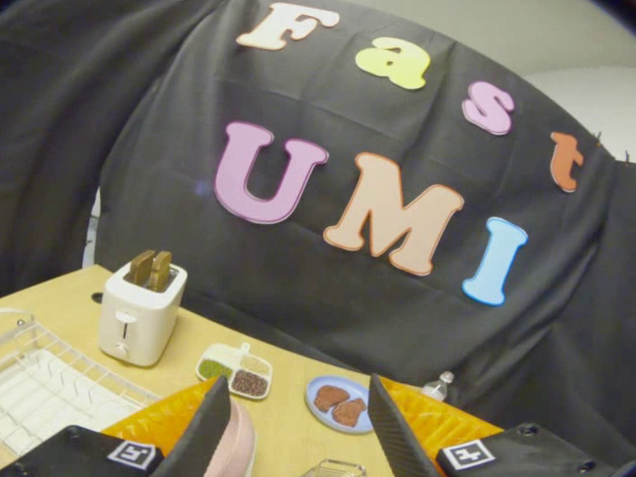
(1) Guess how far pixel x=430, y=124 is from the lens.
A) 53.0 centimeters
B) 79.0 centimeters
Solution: B
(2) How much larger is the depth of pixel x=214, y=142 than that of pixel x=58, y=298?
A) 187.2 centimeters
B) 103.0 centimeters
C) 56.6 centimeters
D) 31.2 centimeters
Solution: D
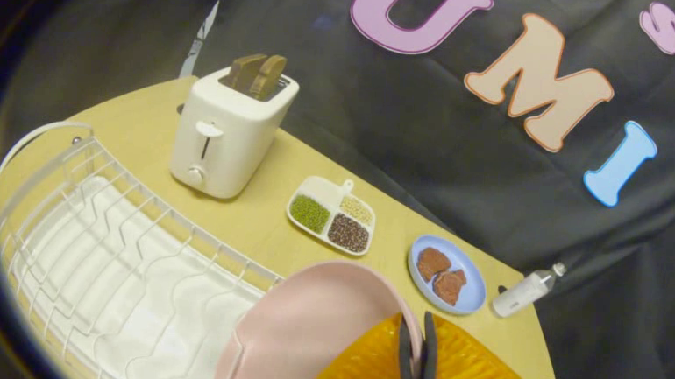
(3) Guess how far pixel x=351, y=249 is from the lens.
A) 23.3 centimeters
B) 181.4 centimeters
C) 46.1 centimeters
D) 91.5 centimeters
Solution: C
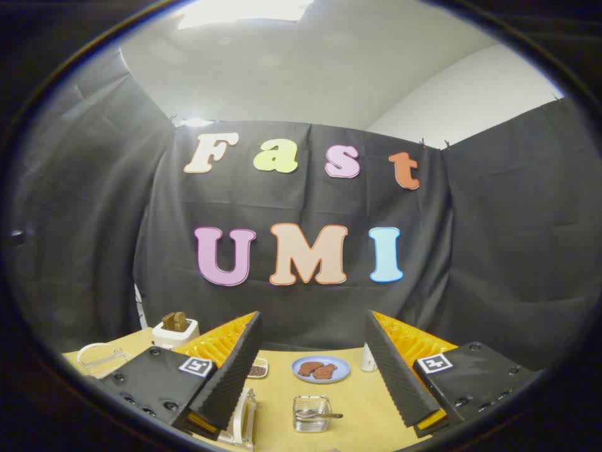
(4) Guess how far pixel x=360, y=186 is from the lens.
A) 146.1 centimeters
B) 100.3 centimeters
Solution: B
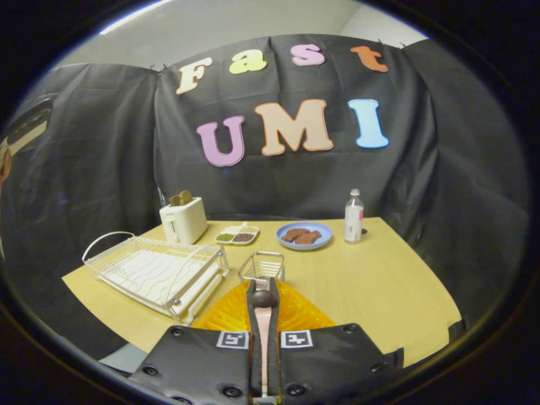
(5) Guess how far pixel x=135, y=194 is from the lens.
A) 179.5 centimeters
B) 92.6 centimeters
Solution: B
